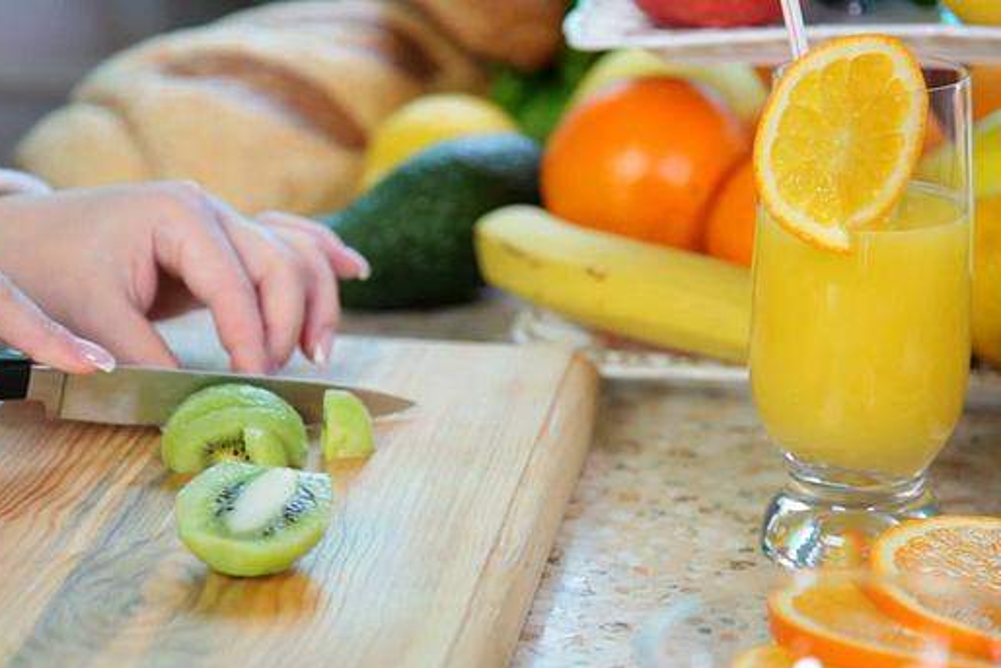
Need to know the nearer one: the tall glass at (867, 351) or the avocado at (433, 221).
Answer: The tall glass
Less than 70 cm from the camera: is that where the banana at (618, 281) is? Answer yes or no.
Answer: No
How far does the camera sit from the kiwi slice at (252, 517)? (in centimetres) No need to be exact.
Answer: 74 cm
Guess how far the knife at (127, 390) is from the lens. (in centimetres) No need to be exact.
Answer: 84 cm
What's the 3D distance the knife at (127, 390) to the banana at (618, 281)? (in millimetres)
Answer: 202 mm
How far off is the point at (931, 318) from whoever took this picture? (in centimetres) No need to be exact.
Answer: 75 cm
